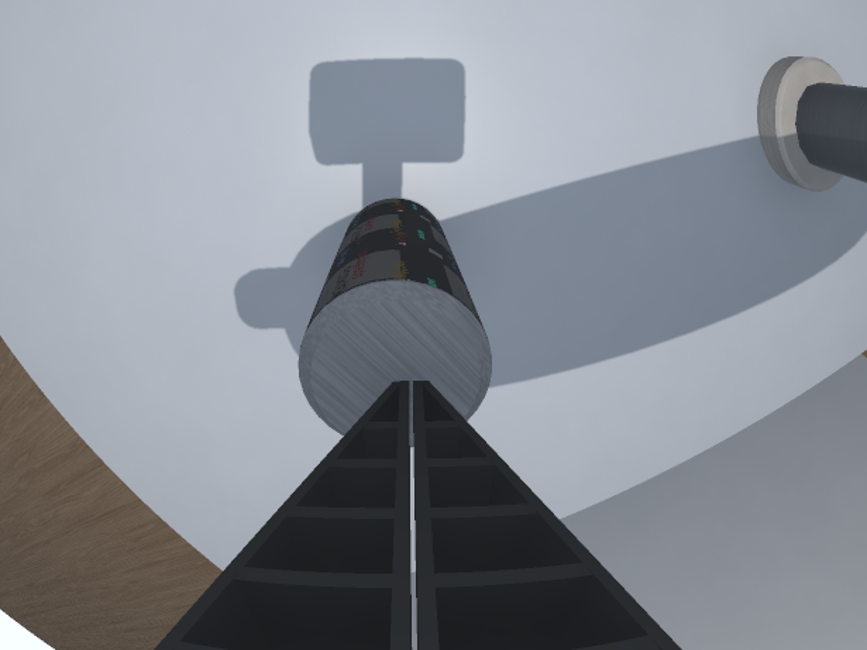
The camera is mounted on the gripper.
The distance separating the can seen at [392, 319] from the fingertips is 2.3cm.
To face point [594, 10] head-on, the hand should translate 9.4cm right and 14.2cm up.
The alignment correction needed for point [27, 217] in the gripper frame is 24.4cm left and 5.0cm up.
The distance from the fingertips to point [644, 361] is 22.3cm.
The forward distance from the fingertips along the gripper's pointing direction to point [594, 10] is 13.8cm.
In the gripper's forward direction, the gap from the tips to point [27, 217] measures 13.0cm.
